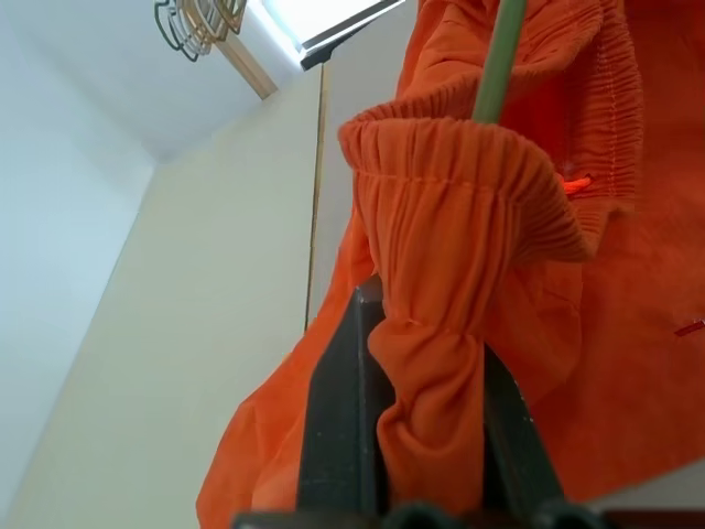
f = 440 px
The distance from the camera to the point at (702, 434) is 17 centimetres.
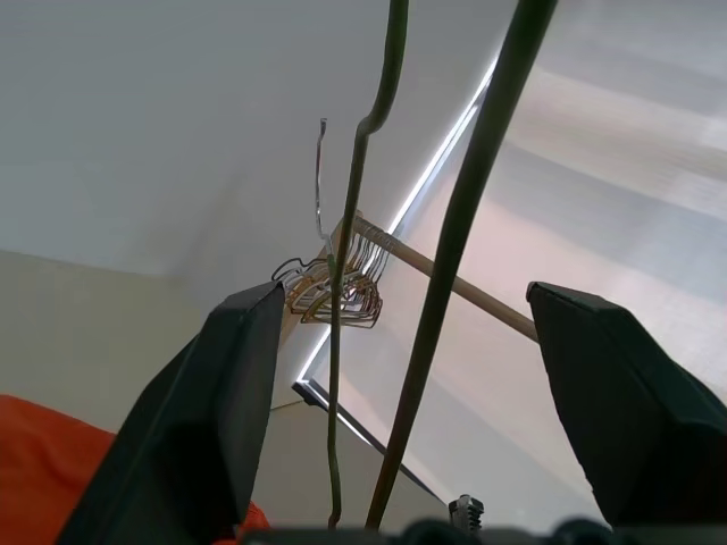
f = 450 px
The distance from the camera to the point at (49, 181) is 63 centimetres.
